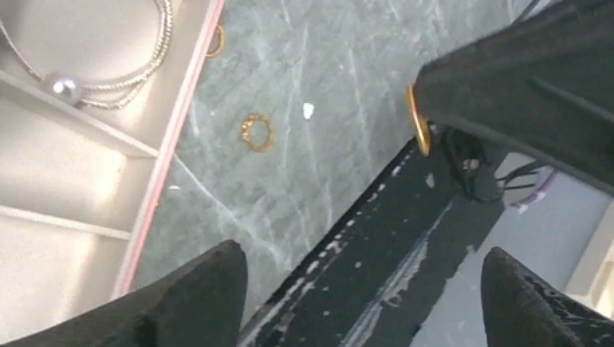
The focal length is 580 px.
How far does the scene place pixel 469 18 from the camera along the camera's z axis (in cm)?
49.3

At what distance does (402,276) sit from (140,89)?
0.233 m

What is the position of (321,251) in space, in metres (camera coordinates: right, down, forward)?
(0.010, 0.050, 0.377)

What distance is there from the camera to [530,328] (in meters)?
0.088

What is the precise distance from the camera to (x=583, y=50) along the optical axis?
15.4 centimetres

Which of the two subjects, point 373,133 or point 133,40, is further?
point 373,133

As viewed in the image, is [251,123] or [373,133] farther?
[373,133]

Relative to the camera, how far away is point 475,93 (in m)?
0.171

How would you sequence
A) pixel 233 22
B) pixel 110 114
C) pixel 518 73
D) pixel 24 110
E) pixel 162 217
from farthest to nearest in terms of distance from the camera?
pixel 233 22 > pixel 162 217 > pixel 110 114 > pixel 24 110 > pixel 518 73

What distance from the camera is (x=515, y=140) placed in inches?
6.97

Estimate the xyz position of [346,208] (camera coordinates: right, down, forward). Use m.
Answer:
(0.028, 0.024, 0.390)

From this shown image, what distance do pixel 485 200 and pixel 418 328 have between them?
13.3 cm

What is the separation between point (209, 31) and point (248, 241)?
11.9 centimetres

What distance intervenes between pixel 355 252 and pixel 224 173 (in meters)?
0.116

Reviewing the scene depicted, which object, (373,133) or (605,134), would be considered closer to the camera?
(605,134)

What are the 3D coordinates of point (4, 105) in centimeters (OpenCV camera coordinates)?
(-12.1, -2.7, 25.1)

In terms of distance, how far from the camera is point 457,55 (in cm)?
17.5

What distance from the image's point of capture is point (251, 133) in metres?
0.341

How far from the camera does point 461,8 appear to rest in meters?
0.485

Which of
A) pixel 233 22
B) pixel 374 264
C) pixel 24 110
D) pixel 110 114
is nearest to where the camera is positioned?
pixel 24 110

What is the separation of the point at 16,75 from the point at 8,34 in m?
0.017

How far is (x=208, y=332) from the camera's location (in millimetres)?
116

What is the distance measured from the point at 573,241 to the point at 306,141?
416 mm
